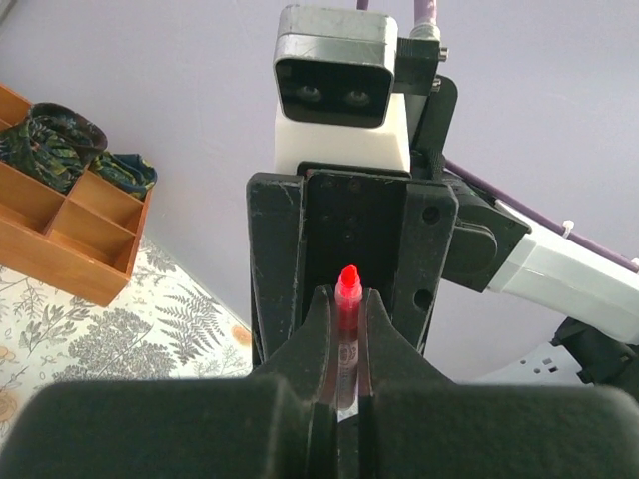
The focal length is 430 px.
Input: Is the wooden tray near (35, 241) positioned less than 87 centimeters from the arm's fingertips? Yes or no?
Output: Yes
